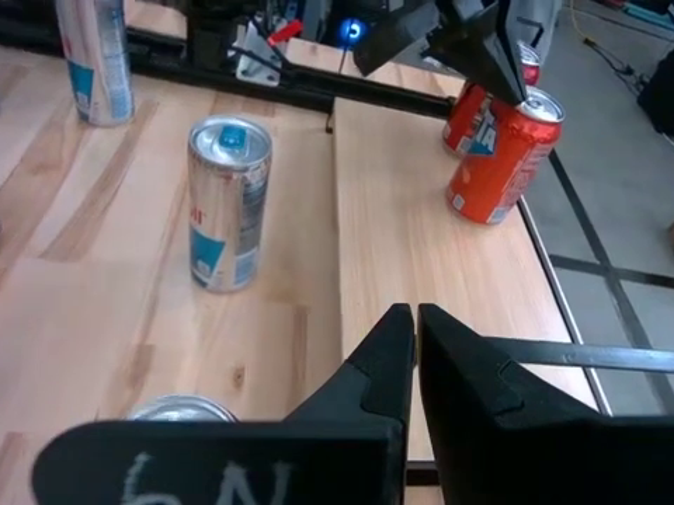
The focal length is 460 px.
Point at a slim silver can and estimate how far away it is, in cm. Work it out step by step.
Location: (230, 145)
Endpoints: (191, 204), (264, 204)
Size in pixels = 264 - 191 = 73 px
Real size ≈ 4.7 cm
Depth = focal length · real size / size in pixels = 460 · 4.7 / 73 = 29.6 cm
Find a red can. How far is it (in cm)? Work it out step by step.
Location: (517, 135)
Endpoints: (468, 216), (543, 91)
Size in pixels = √((543 - 468)² + (216 - 91)²) = 146 px
Real size ≈ 12.8 cm
Depth = focal length · real size / size in pixels = 460 · 12.8 / 146 = 40.3 cm
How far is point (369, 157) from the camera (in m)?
0.472
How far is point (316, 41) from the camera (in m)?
1.551
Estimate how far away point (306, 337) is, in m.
0.365
